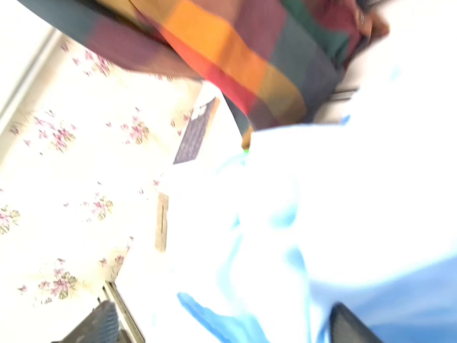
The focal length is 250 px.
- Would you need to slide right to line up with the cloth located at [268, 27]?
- Yes.
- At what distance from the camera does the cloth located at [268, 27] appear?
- The scene depth at the cloth located at [268, 27] is 24.5 cm.
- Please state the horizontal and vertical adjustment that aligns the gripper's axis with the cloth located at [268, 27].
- The sideways and vertical offset from the gripper's axis to the cloth located at [268, 27] is 4.7 cm right and 10.1 cm up.
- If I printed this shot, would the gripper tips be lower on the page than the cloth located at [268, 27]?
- Yes.
